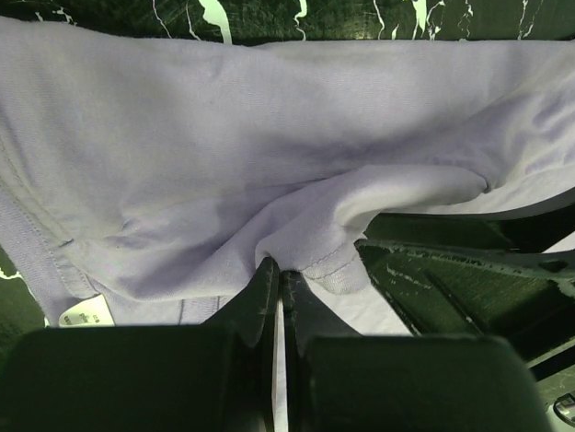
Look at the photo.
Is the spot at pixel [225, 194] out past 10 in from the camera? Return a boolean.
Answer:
False
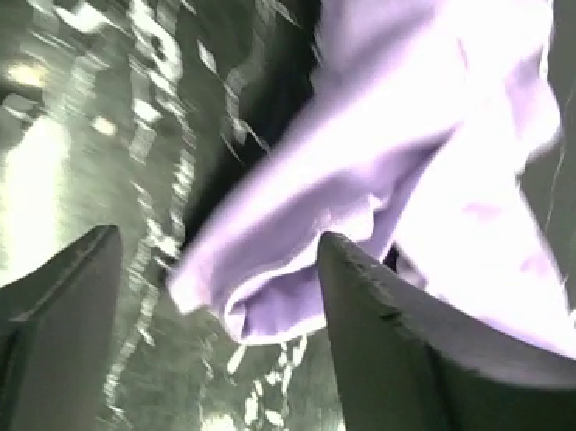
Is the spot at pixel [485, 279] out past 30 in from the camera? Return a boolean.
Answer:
False
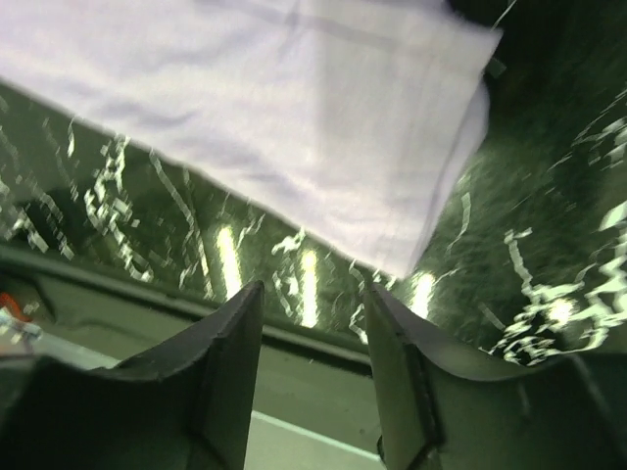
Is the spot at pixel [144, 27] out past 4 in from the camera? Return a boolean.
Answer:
True
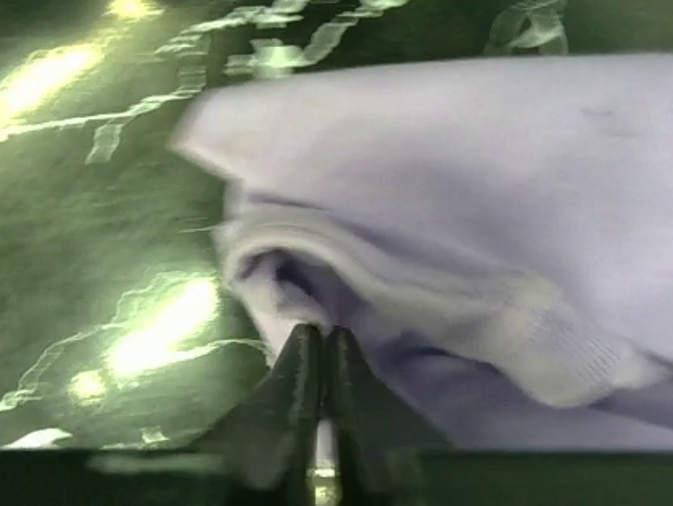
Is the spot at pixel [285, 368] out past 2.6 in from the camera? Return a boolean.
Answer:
True
